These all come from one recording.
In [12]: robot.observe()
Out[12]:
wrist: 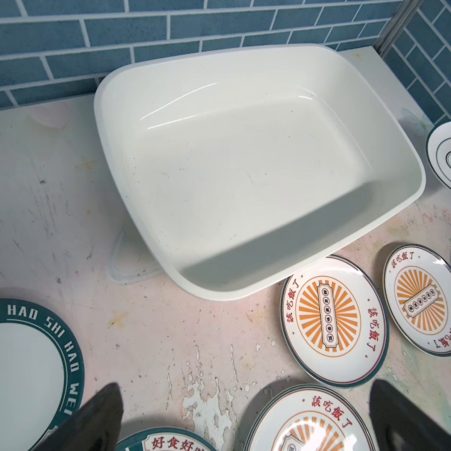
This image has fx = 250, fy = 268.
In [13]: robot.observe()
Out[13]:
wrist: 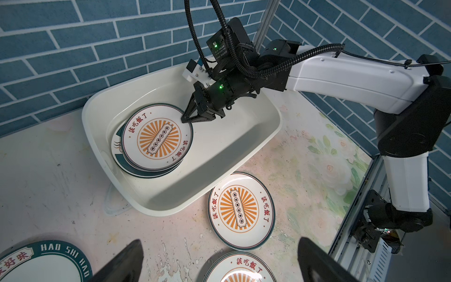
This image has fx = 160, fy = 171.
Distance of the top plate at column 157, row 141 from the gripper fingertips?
That's about 365 mm.
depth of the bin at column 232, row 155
The depth is 474 mm.
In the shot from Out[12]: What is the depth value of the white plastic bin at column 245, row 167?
That's 433 mm.
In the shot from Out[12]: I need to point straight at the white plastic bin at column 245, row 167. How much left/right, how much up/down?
Slide 6 mm to the right and 6 mm up.
